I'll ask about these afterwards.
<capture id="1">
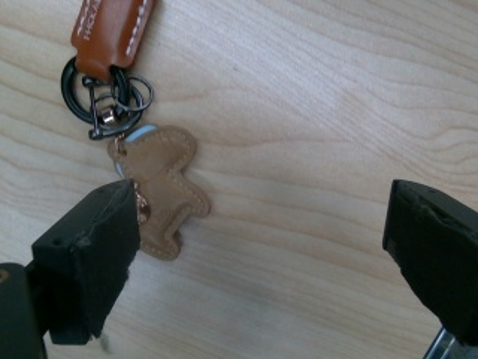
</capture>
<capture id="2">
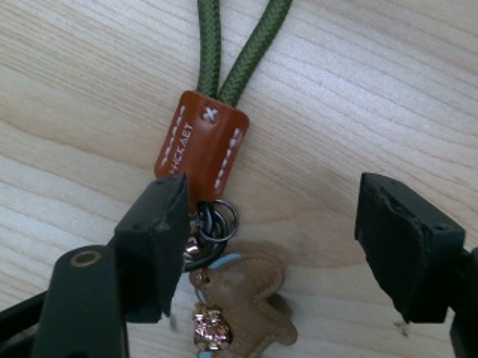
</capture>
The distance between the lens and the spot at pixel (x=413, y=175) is 11.9 centimetres.
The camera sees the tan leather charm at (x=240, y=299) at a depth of 12.3 centimetres.
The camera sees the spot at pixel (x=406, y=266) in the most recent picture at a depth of 7.1 centimetres.
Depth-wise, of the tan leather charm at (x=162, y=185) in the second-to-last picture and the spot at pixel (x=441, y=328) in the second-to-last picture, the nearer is the tan leather charm at (x=162, y=185) in the second-to-last picture.
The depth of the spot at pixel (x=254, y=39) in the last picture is 10.7 centimetres.
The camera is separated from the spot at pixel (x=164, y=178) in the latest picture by 10.7 centimetres.
